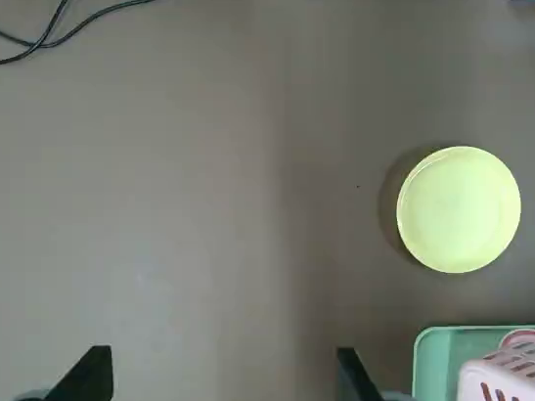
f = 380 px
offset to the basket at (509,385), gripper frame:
Right by 26 cm, down by 13 cm, forward by 20 cm.
